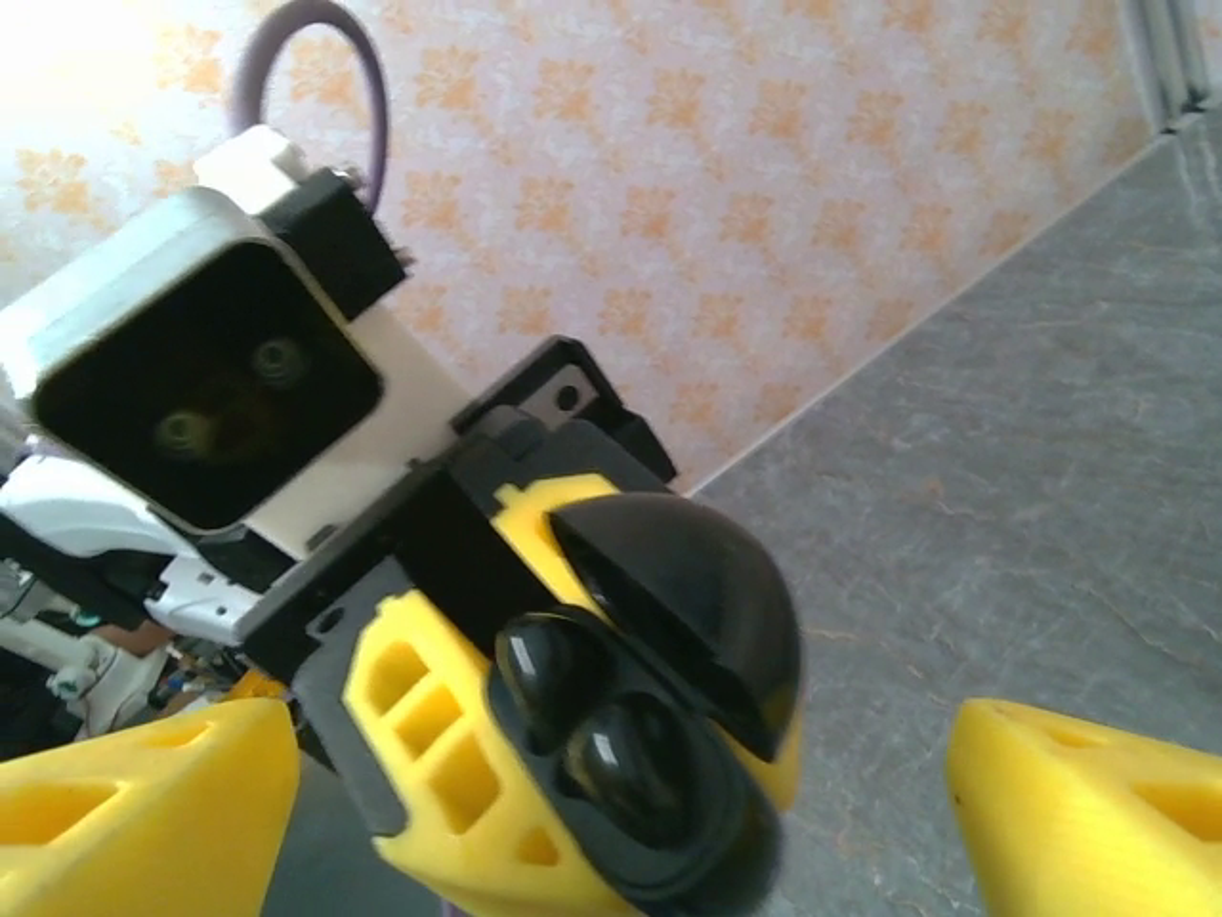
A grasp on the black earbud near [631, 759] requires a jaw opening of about 1.5cm.
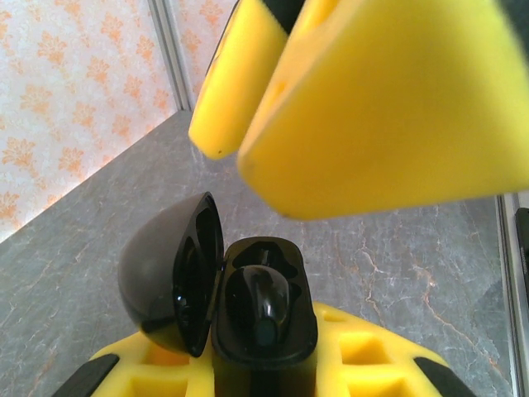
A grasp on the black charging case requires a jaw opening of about 4.2cm.
